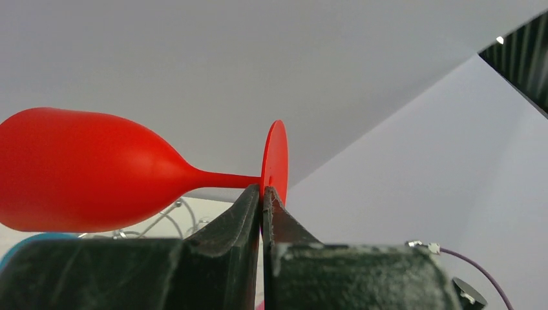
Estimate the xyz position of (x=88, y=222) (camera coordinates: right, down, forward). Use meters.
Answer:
(-0.106, 0.037, 0.160)

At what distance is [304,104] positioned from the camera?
0.757 meters

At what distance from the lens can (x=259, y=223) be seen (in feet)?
0.401

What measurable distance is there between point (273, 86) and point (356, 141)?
50.2cm

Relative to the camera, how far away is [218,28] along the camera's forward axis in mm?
495

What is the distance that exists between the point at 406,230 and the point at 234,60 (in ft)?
2.401

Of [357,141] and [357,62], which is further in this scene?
[357,141]

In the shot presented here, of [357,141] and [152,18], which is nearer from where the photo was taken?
[152,18]

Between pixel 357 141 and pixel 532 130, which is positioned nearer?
pixel 532 130

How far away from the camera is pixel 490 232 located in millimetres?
755

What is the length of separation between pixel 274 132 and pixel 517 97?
944mm

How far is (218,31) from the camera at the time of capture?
1.641ft

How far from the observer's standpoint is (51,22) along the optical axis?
0.406 meters

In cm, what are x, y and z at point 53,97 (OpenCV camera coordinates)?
(-39.9, -11.1, 50.4)

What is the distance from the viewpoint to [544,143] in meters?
0.728

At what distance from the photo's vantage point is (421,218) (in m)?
0.864

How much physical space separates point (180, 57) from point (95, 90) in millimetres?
171
